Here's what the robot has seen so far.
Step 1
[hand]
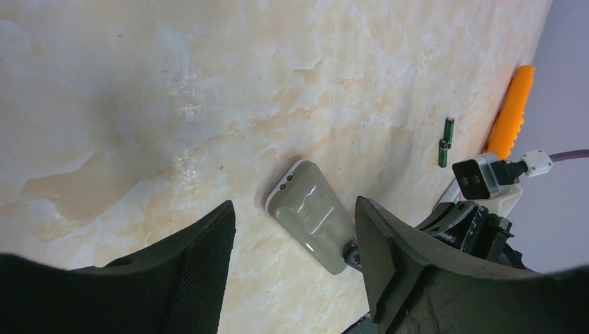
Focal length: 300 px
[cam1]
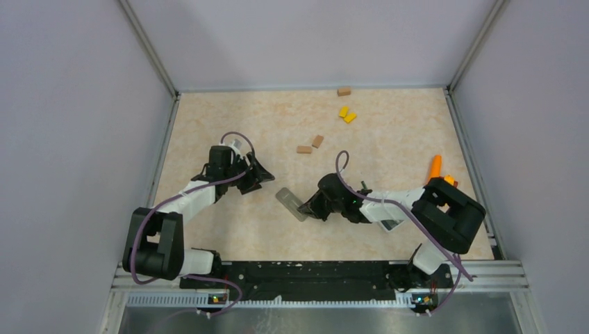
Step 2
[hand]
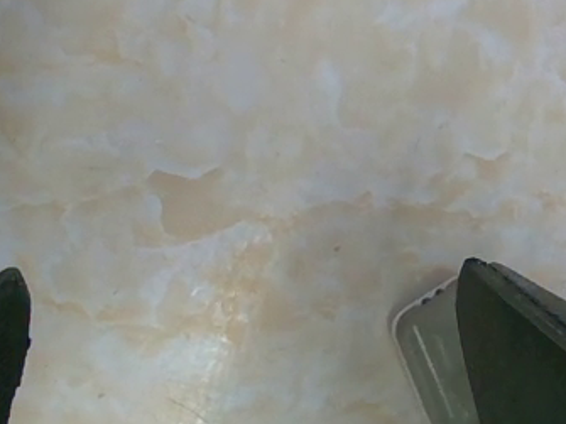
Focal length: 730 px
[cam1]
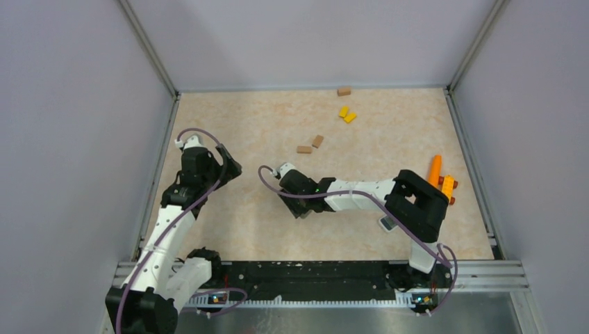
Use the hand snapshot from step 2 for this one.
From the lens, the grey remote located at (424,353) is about 33 cm away.
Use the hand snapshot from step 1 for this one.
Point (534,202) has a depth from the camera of 70 cm.
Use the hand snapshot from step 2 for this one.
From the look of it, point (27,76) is 26 cm from the camera.
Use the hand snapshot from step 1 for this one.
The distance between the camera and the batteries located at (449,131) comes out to 40 cm.
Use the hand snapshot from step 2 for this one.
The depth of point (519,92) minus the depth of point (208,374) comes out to 5 cm.
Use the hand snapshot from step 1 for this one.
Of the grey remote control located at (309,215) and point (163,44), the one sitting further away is the grey remote control located at (309,215).
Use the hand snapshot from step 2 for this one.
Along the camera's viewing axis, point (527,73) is 36 cm out.
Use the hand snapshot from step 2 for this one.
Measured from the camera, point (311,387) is 32 cm away.
